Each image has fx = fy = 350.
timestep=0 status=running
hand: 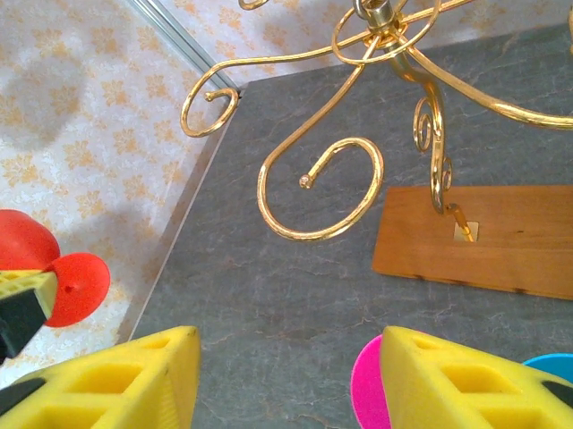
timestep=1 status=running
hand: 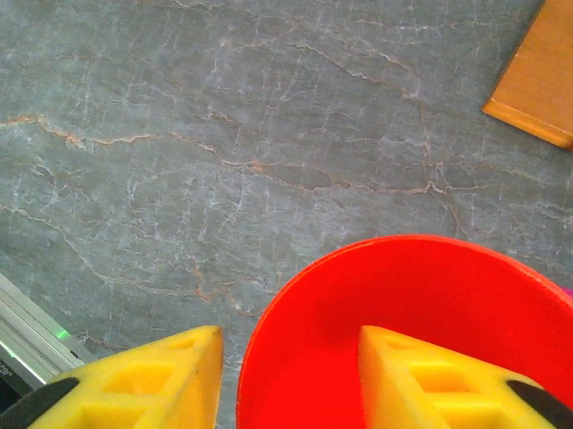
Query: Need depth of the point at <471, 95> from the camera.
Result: 24.3 centimeters
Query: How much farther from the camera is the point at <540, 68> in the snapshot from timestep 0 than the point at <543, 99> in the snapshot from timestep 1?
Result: 25.0 centimeters
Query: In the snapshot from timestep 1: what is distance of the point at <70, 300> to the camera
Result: 26.9 centimeters
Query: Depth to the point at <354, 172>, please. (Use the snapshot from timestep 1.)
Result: 24.9 centimeters
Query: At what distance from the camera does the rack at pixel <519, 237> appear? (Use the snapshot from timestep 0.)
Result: 37.4 centimeters
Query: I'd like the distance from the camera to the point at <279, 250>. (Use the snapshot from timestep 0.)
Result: 57.0 centimeters
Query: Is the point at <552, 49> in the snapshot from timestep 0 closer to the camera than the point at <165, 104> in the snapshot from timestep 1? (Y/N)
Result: N
